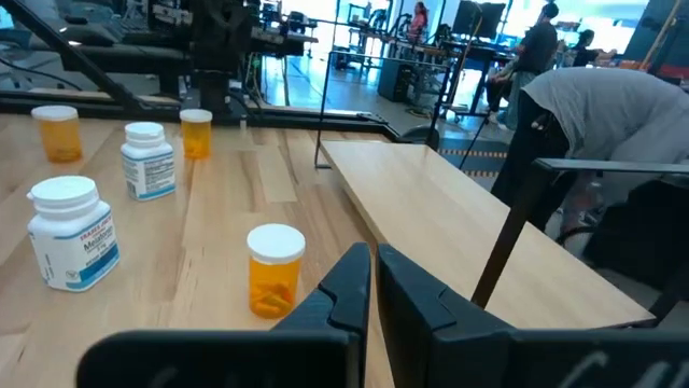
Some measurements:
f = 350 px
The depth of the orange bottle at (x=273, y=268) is 262mm.
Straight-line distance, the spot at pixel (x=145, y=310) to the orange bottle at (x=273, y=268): 114mm.
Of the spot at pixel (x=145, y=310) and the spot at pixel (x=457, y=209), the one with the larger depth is the spot at pixel (x=457, y=209).
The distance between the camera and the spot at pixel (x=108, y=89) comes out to 648mm.
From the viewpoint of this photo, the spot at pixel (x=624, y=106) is 1005mm away.
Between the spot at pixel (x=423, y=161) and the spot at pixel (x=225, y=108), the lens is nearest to the spot at pixel (x=423, y=161).
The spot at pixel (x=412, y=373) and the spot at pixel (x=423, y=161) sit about 497mm from each other.
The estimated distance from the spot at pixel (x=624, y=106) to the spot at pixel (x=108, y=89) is 1313mm.
